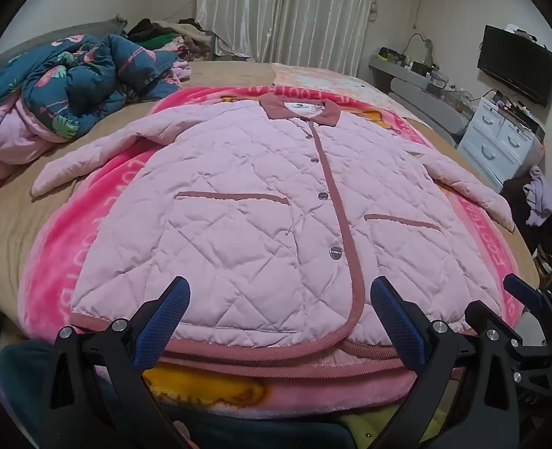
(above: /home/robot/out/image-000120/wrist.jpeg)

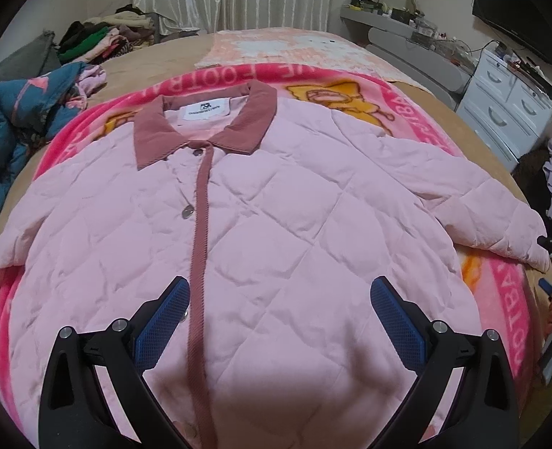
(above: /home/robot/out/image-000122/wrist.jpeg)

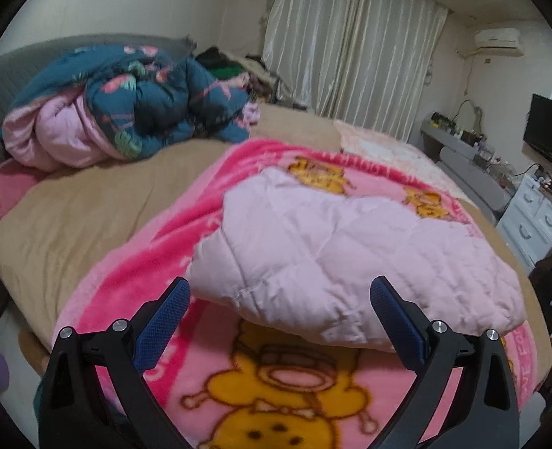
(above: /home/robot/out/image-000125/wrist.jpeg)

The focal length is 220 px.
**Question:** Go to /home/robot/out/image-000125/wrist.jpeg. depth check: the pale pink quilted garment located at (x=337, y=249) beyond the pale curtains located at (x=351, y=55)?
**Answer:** no

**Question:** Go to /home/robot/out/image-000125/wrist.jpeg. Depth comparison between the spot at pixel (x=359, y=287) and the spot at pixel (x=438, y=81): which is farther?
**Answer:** the spot at pixel (x=438, y=81)

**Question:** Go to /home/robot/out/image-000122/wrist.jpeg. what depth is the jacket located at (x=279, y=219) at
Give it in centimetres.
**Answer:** 20.3 centimeters

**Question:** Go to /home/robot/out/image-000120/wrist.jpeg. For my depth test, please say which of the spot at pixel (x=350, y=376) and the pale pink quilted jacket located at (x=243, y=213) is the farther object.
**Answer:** the pale pink quilted jacket located at (x=243, y=213)

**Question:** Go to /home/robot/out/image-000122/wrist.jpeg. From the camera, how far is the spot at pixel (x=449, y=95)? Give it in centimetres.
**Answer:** 87.6 centimeters

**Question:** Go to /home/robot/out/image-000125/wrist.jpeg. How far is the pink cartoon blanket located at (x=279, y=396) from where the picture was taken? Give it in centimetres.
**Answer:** 18.7 centimeters

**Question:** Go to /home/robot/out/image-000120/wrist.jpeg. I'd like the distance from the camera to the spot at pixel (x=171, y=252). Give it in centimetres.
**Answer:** 20.5 centimeters

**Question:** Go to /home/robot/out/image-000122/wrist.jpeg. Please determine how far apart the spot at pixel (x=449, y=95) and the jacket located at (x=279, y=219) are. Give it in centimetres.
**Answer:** 149.2 centimeters

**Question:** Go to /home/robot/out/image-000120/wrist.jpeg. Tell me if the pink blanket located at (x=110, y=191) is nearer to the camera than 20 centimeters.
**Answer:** no

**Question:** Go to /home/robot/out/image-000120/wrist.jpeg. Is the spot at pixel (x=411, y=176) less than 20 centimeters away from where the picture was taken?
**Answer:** no

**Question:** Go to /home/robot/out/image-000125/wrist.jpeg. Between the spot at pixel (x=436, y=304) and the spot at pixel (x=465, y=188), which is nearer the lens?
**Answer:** the spot at pixel (x=436, y=304)

